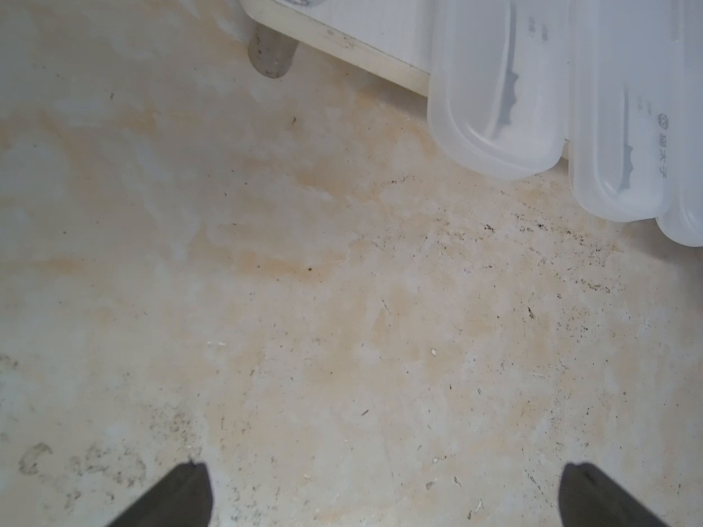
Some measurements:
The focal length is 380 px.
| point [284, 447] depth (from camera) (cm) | 20.4 |
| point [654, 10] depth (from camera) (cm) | 22.9 |
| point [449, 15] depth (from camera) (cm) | 17.0 |
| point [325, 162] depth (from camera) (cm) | 22.4 |
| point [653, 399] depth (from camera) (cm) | 32.5 |
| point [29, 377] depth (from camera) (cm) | 16.9 |
